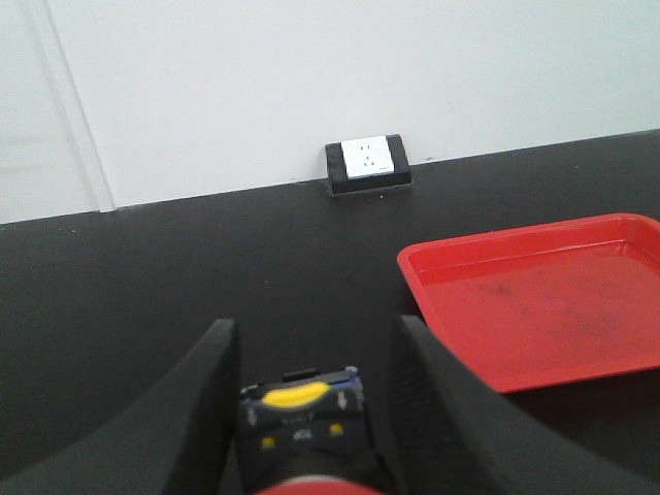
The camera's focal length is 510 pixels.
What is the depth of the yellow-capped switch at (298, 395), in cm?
10.7
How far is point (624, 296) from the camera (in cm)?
56.3
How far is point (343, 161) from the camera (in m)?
0.934
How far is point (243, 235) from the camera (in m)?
0.821
